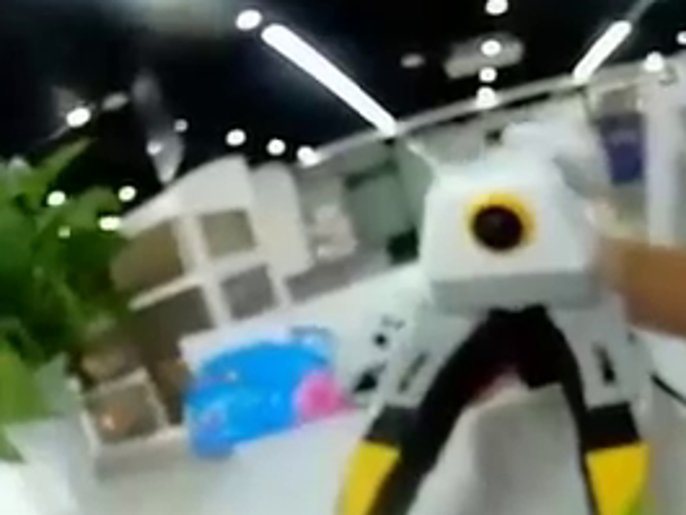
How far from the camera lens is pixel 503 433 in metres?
0.294

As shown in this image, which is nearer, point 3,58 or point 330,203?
point 3,58

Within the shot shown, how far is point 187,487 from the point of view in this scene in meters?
0.384

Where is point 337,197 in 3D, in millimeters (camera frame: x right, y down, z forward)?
(-56, -567, 5227)

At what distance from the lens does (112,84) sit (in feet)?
11.868

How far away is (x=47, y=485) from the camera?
408 mm

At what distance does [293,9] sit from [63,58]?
157.8 cm

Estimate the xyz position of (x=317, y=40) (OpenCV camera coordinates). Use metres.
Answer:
(-0.245, -1.721, 4.109)

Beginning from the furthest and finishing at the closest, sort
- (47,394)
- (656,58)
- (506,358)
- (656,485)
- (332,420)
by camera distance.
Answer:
(656,58)
(332,420)
(47,394)
(506,358)
(656,485)

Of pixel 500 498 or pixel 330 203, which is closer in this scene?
pixel 500 498

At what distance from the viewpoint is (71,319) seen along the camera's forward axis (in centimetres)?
41.1

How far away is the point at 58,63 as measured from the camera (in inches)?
122.91

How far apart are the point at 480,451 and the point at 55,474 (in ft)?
1.214

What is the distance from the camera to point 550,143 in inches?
9.45

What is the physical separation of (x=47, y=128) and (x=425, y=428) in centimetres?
429.9

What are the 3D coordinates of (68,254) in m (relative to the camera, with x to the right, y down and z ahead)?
(-0.230, -0.013, 0.424)

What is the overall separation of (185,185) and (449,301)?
0.364 metres

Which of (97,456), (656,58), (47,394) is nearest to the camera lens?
(47,394)

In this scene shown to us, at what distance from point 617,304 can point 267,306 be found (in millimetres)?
455

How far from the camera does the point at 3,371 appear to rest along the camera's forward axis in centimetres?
34.4

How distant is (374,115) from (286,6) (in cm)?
180.9

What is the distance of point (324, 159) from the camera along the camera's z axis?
205.42 inches

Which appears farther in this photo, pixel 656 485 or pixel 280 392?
pixel 280 392
